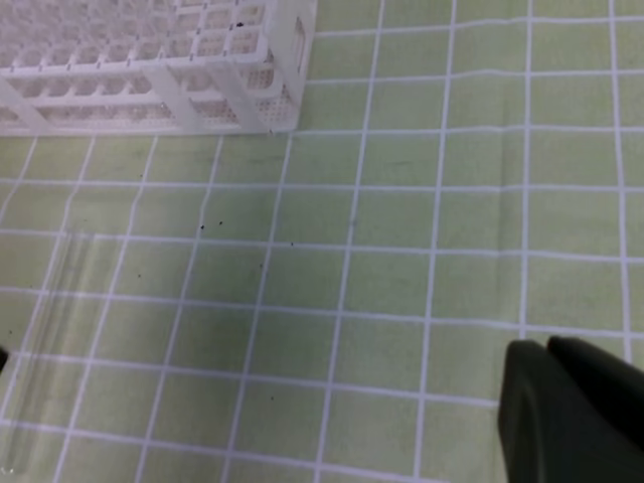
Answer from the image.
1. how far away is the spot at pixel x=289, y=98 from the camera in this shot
Approx. 38.0 centimetres
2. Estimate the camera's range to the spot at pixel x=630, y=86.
Approx. 35.0 centimetres
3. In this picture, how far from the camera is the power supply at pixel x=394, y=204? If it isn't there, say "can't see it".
can't see it
